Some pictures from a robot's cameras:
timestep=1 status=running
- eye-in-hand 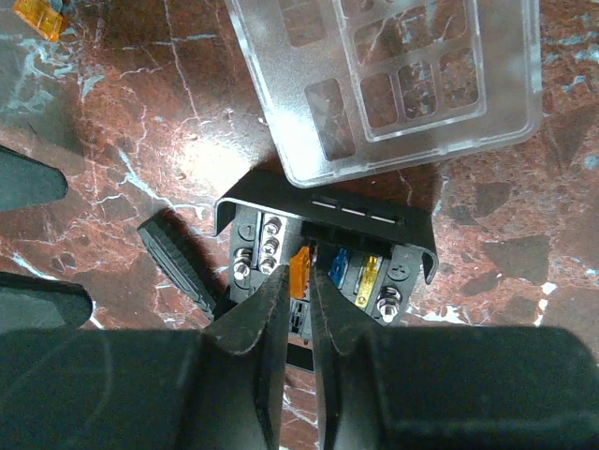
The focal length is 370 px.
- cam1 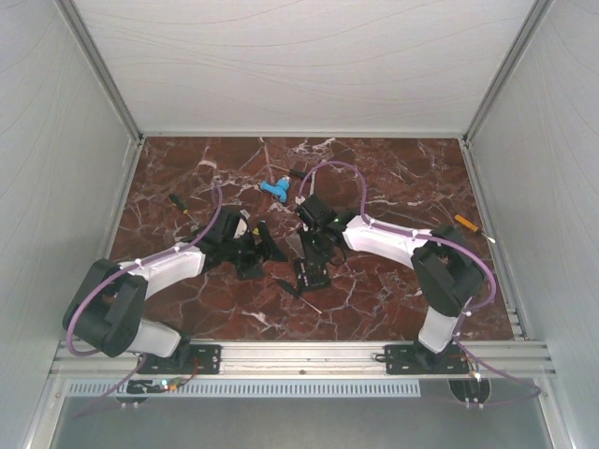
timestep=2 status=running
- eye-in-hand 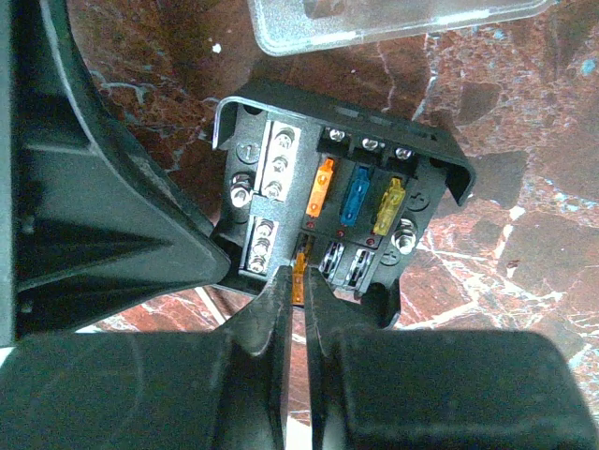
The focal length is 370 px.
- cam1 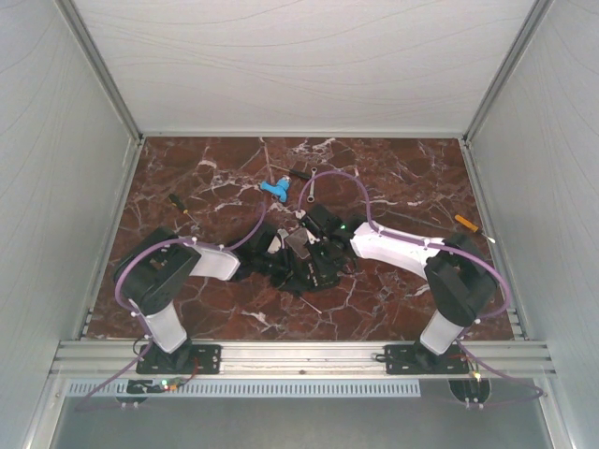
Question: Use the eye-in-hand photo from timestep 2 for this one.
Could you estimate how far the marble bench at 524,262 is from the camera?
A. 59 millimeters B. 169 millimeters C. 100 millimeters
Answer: B. 169 millimeters

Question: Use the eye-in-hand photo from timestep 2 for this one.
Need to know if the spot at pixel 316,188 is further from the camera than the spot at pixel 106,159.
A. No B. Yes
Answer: B. Yes

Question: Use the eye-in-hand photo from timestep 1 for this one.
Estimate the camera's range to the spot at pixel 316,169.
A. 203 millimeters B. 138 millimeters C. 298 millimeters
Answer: B. 138 millimeters

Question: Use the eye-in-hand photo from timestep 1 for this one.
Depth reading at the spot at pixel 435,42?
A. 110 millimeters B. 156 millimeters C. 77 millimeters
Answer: A. 110 millimeters

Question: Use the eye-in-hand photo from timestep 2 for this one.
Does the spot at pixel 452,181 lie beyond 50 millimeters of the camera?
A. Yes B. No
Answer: A. Yes

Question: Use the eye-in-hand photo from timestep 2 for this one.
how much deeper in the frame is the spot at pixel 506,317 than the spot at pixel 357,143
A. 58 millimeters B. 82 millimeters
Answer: A. 58 millimeters

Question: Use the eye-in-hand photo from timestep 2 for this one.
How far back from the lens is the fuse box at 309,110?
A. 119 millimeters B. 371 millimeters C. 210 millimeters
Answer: A. 119 millimeters

